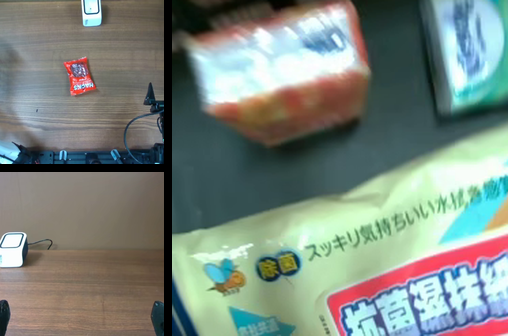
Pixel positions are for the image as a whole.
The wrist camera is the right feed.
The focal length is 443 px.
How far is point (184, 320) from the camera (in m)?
0.199
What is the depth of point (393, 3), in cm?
20.0
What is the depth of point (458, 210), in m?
0.180
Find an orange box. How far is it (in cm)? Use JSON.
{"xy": [281, 68], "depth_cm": 13.9}
